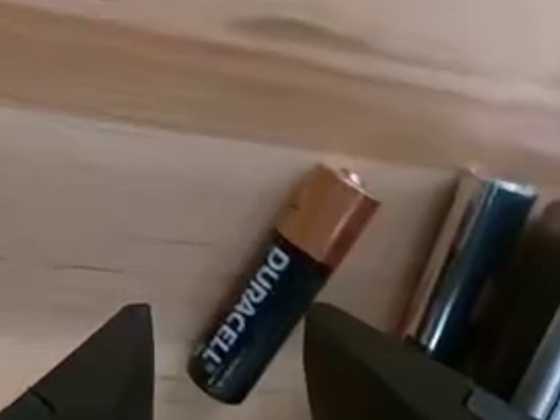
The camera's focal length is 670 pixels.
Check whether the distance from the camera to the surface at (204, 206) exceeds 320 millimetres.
No

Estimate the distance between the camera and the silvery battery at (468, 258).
141 millimetres

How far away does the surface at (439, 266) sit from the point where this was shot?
145 millimetres

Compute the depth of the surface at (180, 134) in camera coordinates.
121 millimetres

